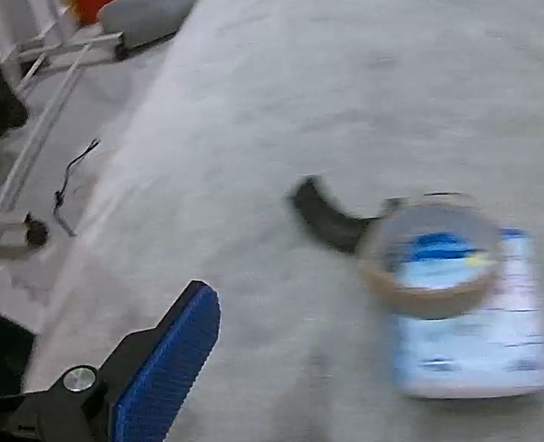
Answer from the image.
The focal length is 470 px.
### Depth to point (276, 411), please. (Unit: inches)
6.5 in

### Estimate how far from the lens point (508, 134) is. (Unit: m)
0.241 m

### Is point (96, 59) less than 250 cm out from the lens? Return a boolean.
true

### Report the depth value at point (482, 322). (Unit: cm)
15.7 cm

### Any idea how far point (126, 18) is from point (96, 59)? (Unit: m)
0.149 m

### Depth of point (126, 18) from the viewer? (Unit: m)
1.230 m

